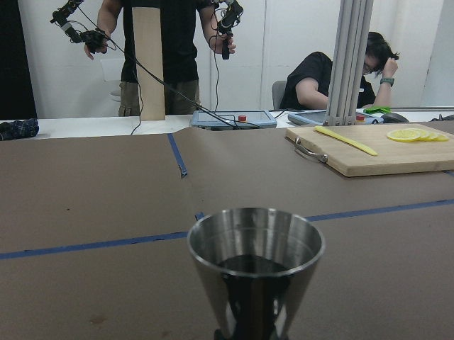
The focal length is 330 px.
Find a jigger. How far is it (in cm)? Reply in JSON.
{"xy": [256, 255], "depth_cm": 20.3}
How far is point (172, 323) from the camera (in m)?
0.230
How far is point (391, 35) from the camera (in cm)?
250.4
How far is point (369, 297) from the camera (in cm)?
25.6
